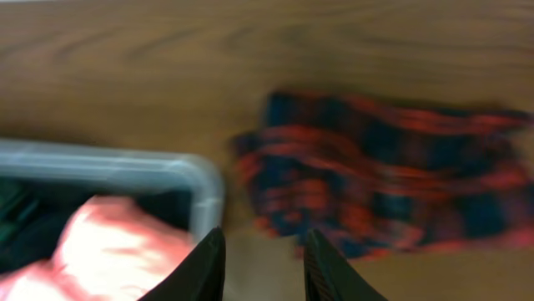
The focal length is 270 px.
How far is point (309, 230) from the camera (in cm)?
27.4
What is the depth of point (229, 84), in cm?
36.9
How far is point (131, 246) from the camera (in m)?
0.249
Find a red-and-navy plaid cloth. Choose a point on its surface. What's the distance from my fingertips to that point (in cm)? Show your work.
Where the fingertips would meet: pixel (264, 249), depth ≈ 9.5 cm
Red-and-navy plaid cloth: pixel (403, 178), depth ≈ 29.9 cm
Forward = object depth - fingertip depth = 29.9 - 9.5 = 20.4 cm
Right of the fingertips ≈ 15.4 cm
Down from the fingertips ≈ -0.3 cm
Total distance = sqrt(forward^2 + right^2 + down^2) = sqrt(20.4^2 + 15.4^2 + (-0.3)^2) = 25.6 cm
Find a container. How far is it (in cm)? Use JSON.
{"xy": [42, 163], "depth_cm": 22.5}
